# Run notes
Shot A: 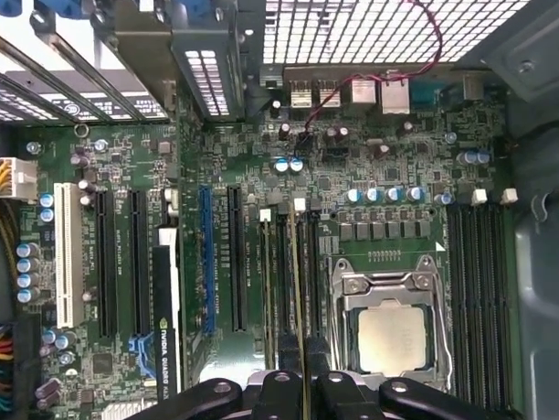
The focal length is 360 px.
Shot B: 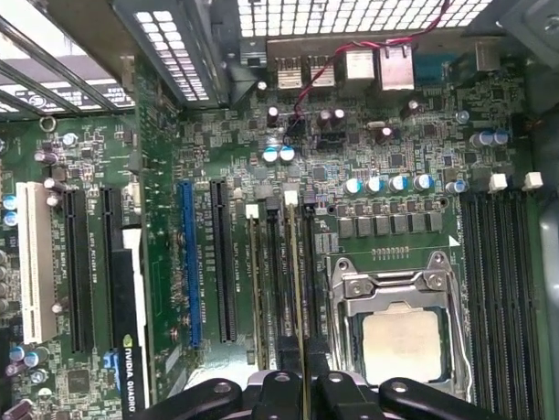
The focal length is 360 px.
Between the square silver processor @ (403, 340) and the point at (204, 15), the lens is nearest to the point at (204, 15).
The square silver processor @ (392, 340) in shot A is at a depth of 23cm.
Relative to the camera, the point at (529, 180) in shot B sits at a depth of 19cm.
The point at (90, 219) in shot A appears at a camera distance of 23cm.
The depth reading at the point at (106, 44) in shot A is 13cm.
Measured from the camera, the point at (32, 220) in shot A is 22cm away.
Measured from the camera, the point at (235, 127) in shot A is 24cm away.
